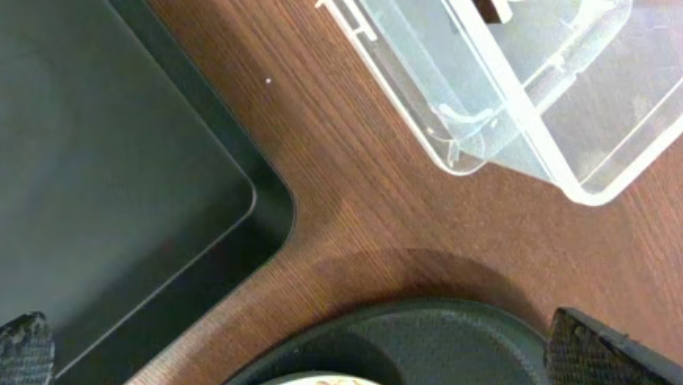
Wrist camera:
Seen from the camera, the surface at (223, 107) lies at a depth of 0.241 m.
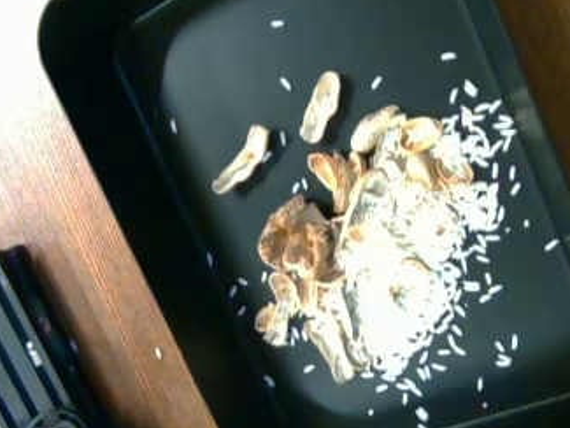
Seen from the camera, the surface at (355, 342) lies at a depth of 0.278 m.
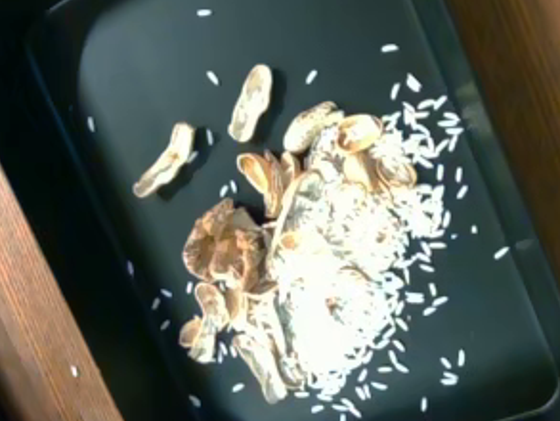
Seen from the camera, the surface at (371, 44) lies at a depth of 0.256 m.
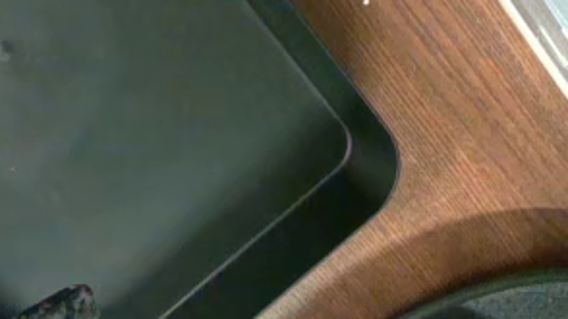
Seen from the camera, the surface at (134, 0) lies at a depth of 0.259 m.
